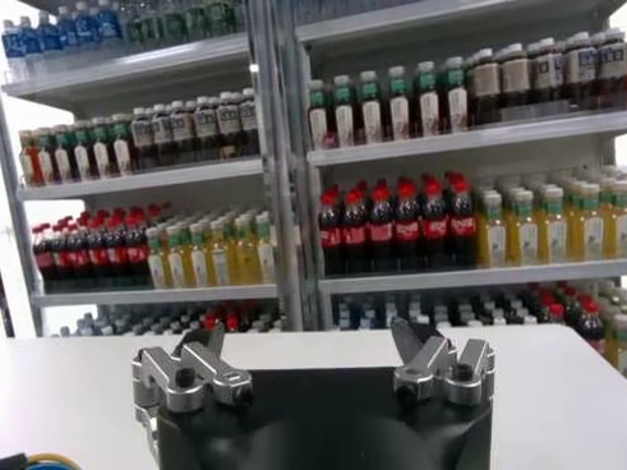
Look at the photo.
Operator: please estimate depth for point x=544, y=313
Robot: 108.9 centimetres
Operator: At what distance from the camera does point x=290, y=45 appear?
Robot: 108.3 centimetres
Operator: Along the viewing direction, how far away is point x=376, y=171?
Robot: 140.4 centimetres
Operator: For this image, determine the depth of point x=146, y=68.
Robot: 120.5 centimetres
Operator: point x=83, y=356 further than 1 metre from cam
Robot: no
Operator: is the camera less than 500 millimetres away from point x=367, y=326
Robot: no
